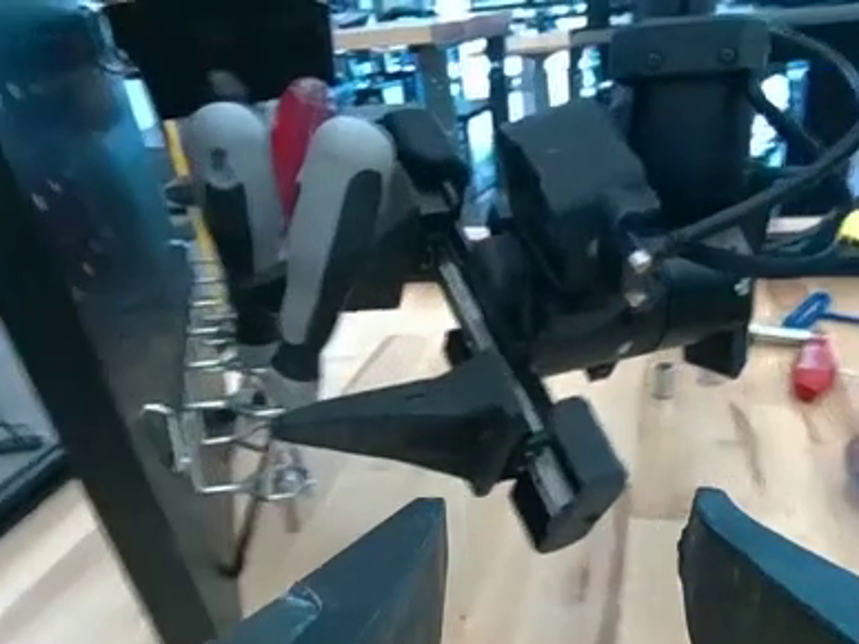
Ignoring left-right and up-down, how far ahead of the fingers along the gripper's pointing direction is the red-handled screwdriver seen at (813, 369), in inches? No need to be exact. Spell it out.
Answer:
Fourteen inches
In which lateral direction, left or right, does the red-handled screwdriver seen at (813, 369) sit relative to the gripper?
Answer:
Right
